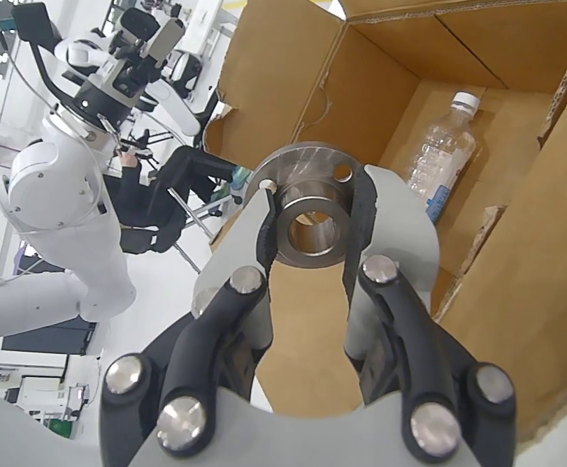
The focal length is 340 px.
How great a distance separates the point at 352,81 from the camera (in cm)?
43.3

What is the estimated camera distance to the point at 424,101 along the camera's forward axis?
456 millimetres

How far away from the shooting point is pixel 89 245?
0.474 meters

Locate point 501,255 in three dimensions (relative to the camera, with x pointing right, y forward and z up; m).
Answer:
(0.124, 0.183, -0.015)

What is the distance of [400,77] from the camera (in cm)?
45.3

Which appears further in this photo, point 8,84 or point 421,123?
point 8,84

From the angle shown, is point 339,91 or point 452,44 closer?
point 452,44

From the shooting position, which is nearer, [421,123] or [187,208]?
[421,123]

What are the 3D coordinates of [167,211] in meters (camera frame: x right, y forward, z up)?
(-0.721, 2.081, 0.121)

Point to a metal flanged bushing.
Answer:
[303, 162]

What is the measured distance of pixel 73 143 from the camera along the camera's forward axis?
378mm

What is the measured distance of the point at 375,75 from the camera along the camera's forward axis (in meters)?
0.440

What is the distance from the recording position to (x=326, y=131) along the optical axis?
0.453 meters

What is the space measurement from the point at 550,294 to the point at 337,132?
35.0cm

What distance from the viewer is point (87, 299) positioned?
23.23 inches

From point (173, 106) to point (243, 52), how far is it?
81.06 inches

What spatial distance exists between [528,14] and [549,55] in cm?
5.6

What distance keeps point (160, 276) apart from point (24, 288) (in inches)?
128.51
